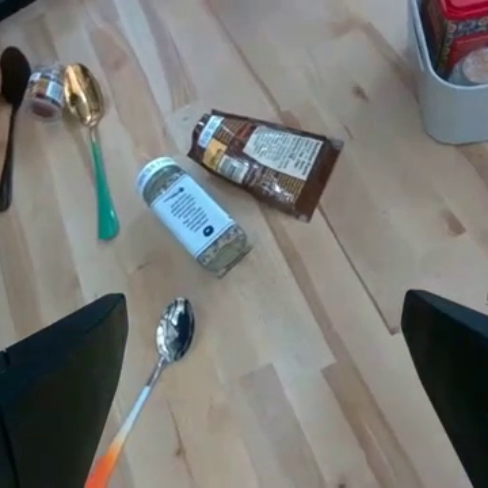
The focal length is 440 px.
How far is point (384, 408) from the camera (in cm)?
30.4
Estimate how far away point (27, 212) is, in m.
0.45
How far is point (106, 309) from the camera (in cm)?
9.4
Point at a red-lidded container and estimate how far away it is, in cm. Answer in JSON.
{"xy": [462, 22], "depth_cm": 30.4}
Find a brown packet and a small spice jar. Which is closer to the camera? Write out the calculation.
Brown packet: pixel (273, 157), depth ≈ 38.8 cm
Small spice jar: pixel (204, 228), depth ≈ 34.2 cm
Depths: 34.2 < 38.8
Closer to the camera: small spice jar
